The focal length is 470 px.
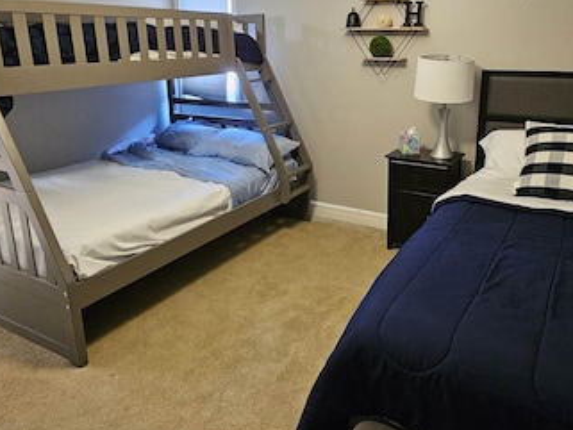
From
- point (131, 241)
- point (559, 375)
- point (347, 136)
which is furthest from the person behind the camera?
point (347, 136)

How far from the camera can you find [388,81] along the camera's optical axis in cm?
323

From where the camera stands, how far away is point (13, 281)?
2.34 metres

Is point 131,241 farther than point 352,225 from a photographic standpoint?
No

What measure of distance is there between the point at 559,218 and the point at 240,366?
1534 mm

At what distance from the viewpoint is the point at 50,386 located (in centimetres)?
214

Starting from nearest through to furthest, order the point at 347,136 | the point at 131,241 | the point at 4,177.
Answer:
the point at 131,241
the point at 4,177
the point at 347,136

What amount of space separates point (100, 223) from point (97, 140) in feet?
5.25

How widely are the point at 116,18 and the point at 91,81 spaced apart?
0.39m

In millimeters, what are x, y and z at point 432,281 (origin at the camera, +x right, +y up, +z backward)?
(476, -202, -1522)

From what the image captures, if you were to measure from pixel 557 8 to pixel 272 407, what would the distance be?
2602 mm

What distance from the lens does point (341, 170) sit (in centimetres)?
365

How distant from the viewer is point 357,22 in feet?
10.4

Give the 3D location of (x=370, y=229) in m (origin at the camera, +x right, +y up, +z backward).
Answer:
(0.65, -0.09, -3.60)

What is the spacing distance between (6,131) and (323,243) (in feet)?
6.70

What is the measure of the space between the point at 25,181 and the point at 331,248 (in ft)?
6.23

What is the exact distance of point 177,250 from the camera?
2664 millimetres

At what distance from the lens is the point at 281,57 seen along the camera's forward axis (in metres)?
3.61

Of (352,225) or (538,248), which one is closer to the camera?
(538,248)

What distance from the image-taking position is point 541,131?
2347 mm

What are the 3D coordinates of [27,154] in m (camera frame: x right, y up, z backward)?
(-1.77, 0.45, -3.37)

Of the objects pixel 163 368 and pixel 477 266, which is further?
pixel 163 368

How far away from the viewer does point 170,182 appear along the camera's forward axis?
9.92 ft
